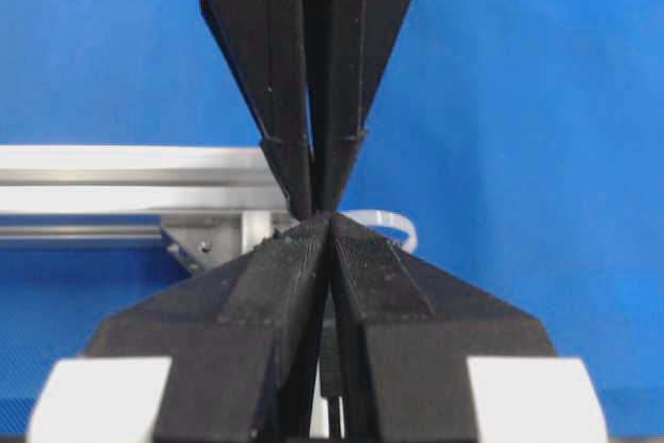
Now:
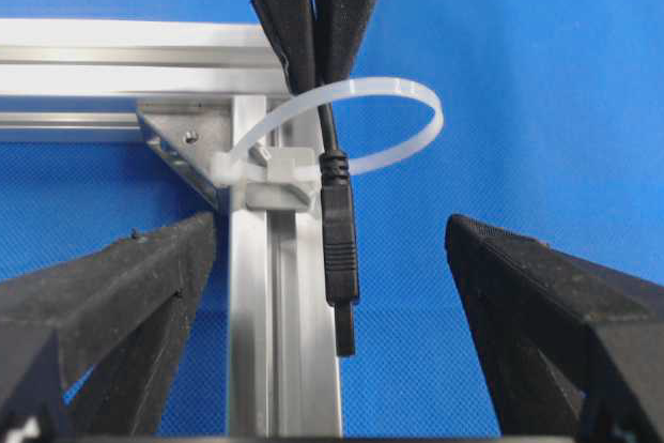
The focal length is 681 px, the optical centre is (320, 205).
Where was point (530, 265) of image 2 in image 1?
on the gripper
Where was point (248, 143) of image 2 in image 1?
hidden
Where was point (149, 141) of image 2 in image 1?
[168, 248]
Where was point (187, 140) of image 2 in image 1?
[203, 250]
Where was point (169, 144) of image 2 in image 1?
[186, 252]
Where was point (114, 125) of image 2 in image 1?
[139, 235]
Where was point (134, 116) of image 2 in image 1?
[156, 227]
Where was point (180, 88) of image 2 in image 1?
[196, 205]
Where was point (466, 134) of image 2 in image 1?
[440, 236]
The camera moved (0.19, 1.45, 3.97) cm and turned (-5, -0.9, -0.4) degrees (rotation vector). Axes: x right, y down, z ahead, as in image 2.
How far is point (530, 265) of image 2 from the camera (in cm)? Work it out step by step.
Same point in image 1: it moves with the camera, so can't triangulate
Depth by eye ≈ 11.2 cm
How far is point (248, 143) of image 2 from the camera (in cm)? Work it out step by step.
Same point in image 1: hidden, so can't triangulate
Depth by eye ≈ 18.2 cm
